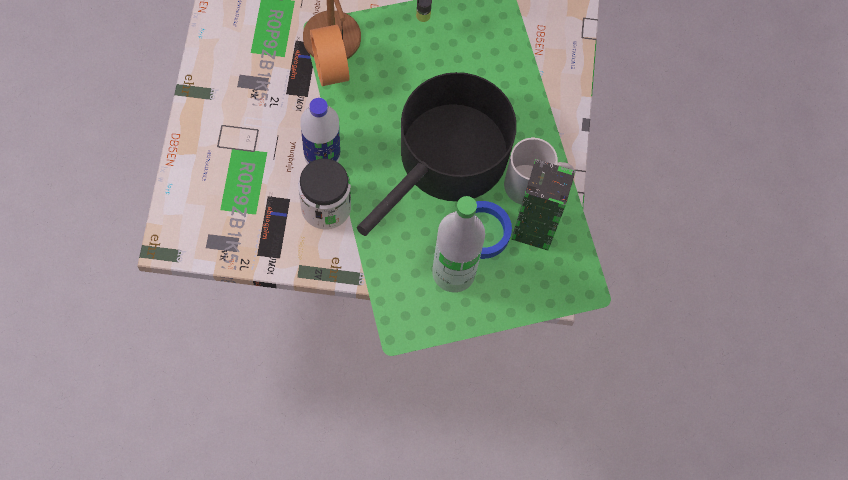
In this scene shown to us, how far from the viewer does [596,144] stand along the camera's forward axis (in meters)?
3.00

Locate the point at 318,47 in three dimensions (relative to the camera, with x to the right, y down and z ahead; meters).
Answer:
(-0.182, -0.332, 2.155)

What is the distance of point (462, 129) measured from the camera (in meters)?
2.27

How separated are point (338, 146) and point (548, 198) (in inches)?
15.96

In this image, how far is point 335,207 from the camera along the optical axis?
2.10 meters

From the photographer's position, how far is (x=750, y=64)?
3.09 meters

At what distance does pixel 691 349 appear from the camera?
2822 millimetres

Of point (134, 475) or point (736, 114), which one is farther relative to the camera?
point (736, 114)

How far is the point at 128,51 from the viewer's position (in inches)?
119.39

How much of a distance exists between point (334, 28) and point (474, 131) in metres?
0.32

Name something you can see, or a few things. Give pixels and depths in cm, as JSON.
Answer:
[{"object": "jar", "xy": [325, 194], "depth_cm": 208.7}, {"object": "box", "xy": [543, 204], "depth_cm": 202.5}]

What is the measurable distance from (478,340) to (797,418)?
0.73 metres

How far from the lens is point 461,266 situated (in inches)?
80.22

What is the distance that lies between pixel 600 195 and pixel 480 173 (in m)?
0.89

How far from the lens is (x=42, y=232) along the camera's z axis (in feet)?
9.37

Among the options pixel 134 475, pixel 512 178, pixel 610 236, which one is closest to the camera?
pixel 512 178

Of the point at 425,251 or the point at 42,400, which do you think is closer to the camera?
the point at 425,251

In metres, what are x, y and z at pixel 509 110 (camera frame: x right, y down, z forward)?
(0.149, -0.226, 2.181)
